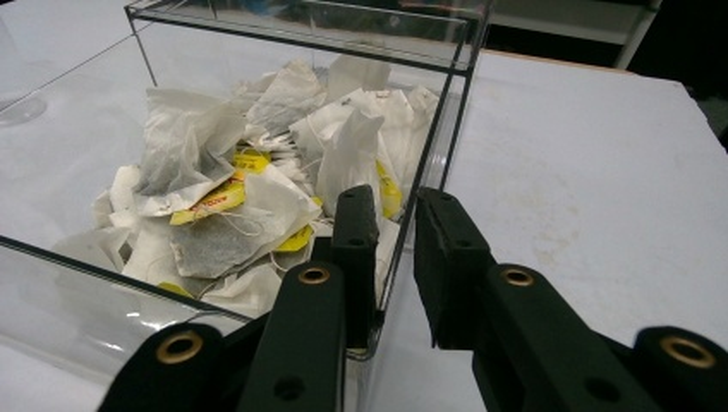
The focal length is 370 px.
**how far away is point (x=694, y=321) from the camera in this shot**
Close to 18.9 cm.

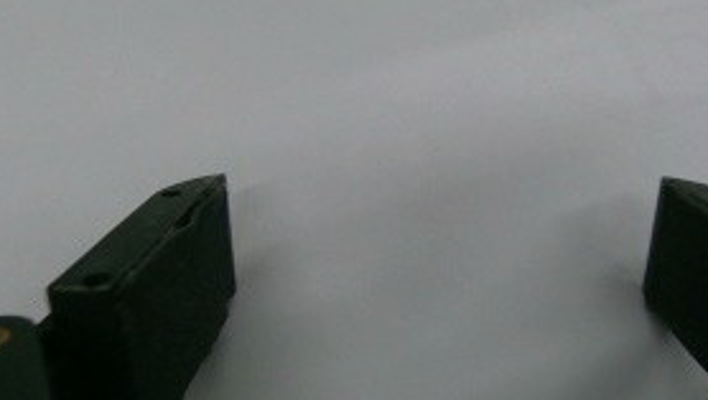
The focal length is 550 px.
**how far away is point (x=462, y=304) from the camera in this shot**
Close to 11.4 cm.

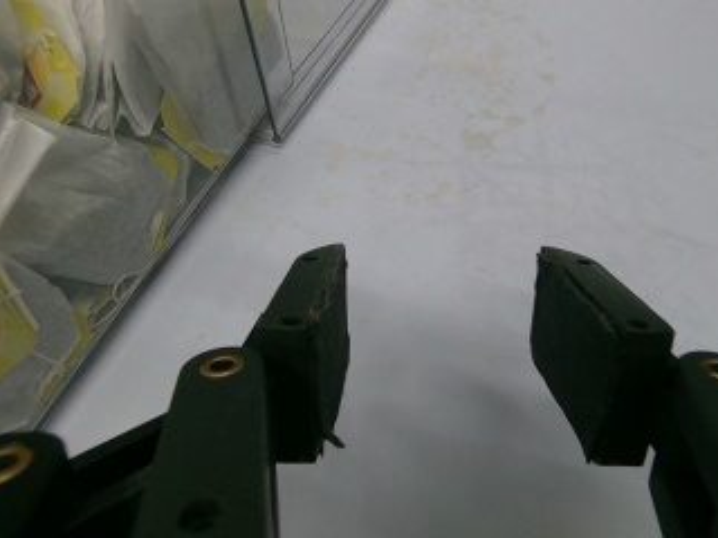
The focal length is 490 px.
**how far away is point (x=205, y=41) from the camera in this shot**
Close to 13.9 cm.

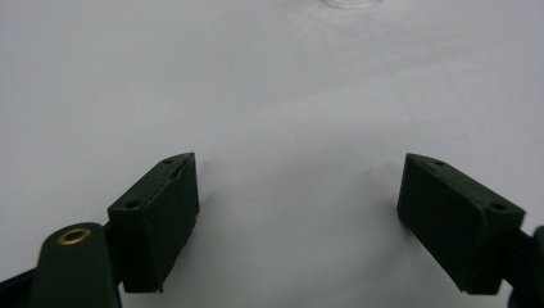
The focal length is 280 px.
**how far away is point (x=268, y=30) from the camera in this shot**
Close to 16.4 cm.

